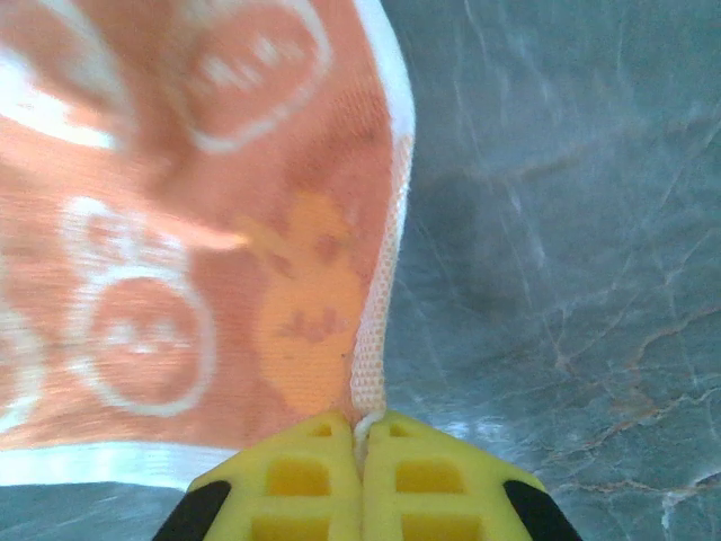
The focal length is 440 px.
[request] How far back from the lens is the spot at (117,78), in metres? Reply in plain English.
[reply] The distance between the lens and the spot at (117,78) is 0.109 metres.
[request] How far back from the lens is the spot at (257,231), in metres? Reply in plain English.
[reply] The distance between the lens and the spot at (257,231) is 0.111 metres.
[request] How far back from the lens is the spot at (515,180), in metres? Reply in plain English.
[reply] The distance between the lens and the spot at (515,180) is 0.117 metres.
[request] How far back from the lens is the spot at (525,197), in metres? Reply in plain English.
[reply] The distance between the lens and the spot at (525,197) is 0.117 metres.
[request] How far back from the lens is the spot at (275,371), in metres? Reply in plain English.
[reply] The distance between the lens and the spot at (275,371) is 0.114 metres.
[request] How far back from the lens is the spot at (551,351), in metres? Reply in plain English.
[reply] The distance between the lens and the spot at (551,351) is 0.120 metres.
